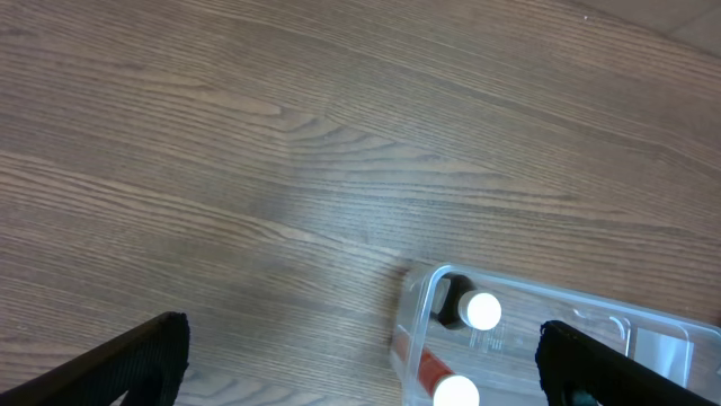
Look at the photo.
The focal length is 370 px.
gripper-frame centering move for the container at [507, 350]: 167 mm right / 263 mm down
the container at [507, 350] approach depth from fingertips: 231 mm
